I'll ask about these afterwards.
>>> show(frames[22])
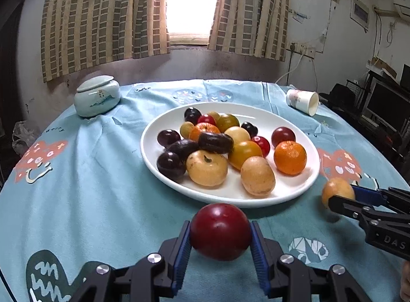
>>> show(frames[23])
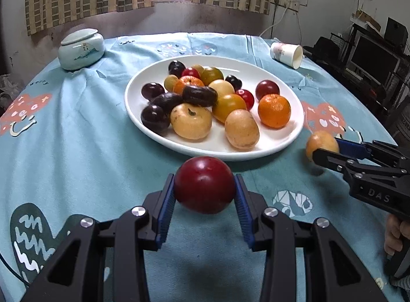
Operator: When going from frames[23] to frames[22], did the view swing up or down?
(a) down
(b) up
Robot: b
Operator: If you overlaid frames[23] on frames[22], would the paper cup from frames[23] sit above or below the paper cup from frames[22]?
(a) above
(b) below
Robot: a
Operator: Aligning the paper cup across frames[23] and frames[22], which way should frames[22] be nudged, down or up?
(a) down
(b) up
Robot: b
